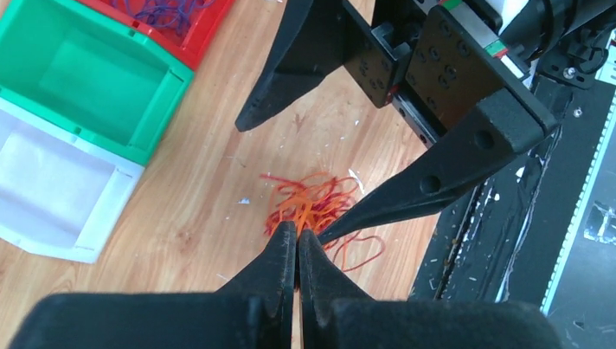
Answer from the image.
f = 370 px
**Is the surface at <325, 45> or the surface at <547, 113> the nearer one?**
the surface at <547, 113>

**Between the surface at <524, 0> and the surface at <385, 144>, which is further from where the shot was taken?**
the surface at <385, 144>

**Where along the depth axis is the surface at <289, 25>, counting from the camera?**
18.6 centimetres

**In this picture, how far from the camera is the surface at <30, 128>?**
43.5 centimetres

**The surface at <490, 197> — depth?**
46.7 centimetres

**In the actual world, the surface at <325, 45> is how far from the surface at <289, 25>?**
2.8 centimetres

